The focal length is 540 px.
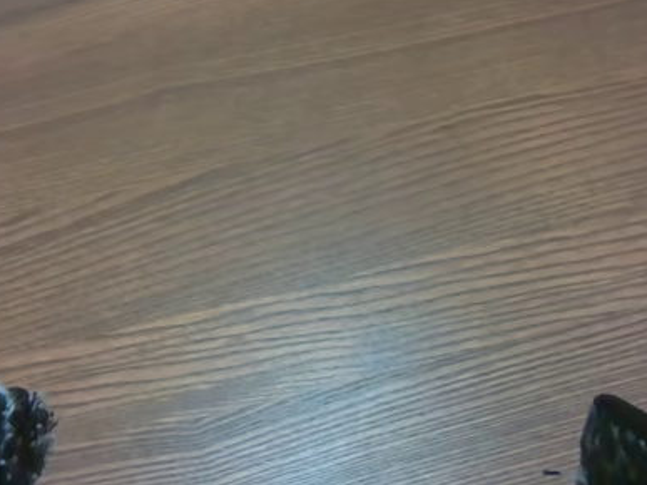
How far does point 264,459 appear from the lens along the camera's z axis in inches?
13.44

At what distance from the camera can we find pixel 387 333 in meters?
0.370

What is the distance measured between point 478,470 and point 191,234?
0.842 ft

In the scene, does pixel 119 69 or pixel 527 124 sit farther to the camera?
pixel 119 69

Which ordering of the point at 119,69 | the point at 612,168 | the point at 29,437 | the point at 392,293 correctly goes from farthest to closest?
the point at 119,69
the point at 612,168
the point at 392,293
the point at 29,437

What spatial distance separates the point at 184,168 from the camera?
0.446m

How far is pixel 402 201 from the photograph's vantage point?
0.415m

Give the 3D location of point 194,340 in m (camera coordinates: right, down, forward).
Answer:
(-0.089, 0.068, 0.379)

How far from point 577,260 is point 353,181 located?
0.566 feet

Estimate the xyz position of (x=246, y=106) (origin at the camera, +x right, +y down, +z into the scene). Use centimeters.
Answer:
(-6.7, -12.0, 47.1)

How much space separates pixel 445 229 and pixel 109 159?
284 millimetres

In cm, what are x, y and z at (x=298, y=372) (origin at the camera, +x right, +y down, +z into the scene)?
(-1.7, 8.6, 36.4)

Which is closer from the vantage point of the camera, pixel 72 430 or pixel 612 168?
pixel 72 430

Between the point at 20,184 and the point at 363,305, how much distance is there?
0.306 meters

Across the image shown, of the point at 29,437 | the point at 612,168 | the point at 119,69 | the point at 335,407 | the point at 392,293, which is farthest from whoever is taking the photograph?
the point at 119,69

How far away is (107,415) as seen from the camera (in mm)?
361

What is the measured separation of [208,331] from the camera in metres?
0.381

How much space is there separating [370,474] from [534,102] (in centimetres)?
31.7

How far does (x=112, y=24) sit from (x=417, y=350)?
0.435 meters

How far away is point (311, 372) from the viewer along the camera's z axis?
0.363m

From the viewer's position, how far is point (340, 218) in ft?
1.354

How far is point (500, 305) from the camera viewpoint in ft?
1.220
